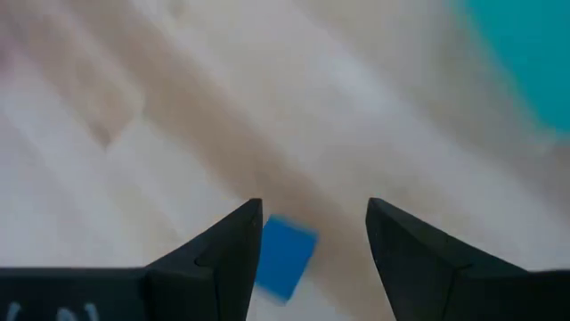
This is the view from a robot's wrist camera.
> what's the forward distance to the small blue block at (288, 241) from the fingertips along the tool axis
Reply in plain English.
Projected onto the approach axis, the distance from the fingertips to the small blue block at (288, 241) comes to 0.039 meters.
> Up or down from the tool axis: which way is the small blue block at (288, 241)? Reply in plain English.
To aim directly at the small blue block at (288, 241), the end effector must shift, in its own frame, down.
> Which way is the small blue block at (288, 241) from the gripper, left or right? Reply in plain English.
Measured against the claw, the small blue block at (288, 241) lies left.
